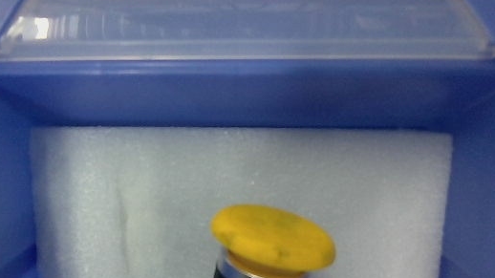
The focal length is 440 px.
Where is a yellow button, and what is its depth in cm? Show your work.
Position in the image: (271, 243)
Endpoints: (211, 224), (330, 262)
Size in the image = sqrt((330 - 211)^2 + (262 - 224)^2) = 125 px
Actual size: about 3.8 cm
Depth = focal length * actual size / size in the image = 440 * 3.8 / 125 = 13.4 cm
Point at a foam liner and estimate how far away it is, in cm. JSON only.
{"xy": [129, 199], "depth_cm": 18.7}
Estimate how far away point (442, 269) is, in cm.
18.2
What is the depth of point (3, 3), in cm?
15.1
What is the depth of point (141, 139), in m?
0.182
